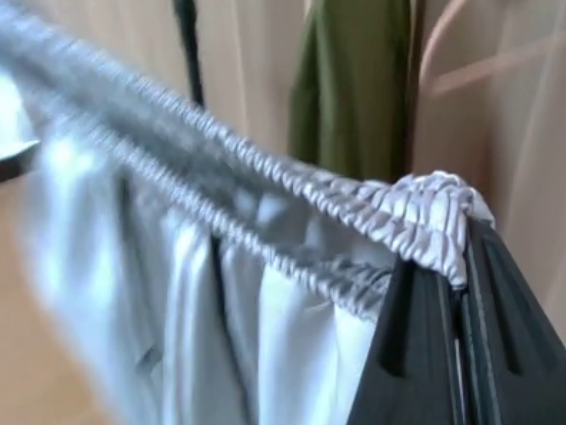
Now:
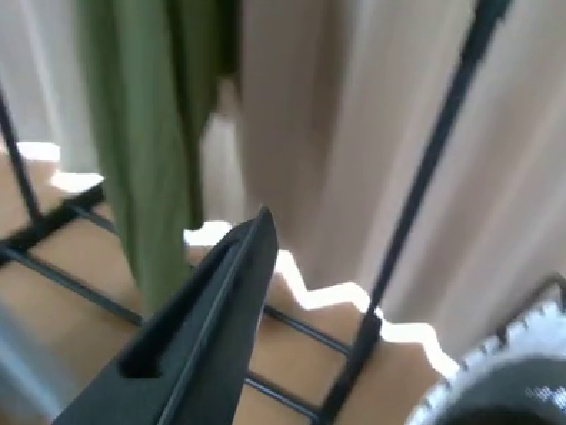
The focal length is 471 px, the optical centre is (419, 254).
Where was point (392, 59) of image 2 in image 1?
[539, 215]
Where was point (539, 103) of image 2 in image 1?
out of view
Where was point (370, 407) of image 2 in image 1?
out of view
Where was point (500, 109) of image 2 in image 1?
out of view
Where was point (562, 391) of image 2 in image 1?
out of view
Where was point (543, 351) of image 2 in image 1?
out of view
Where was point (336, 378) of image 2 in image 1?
out of view
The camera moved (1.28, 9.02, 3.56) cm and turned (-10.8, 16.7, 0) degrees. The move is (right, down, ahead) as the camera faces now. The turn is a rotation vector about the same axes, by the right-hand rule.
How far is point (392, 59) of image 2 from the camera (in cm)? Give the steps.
In image 1: (539, 215)
Lens distortion: small
Without the rotation = (539, 215) rotated by (10.8, -16.7, 0) degrees = (400, 125)
Disparity in y = 125 − 59 = 66 px
Pixels from centre = 125 − 254 = -129 px
Depth = (focal length × move down − pixels from centre × move ahead) / disparity = (471 × 9.02 − (-129) × 3.56) / 66 = (4248.42 − (-459.24)) / 66 = 4707.66 / 66 = 71.3 cm
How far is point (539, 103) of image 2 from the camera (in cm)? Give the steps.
In image 1: out of view, so can't triangulate
Depth by eye ≈ 69.6 cm
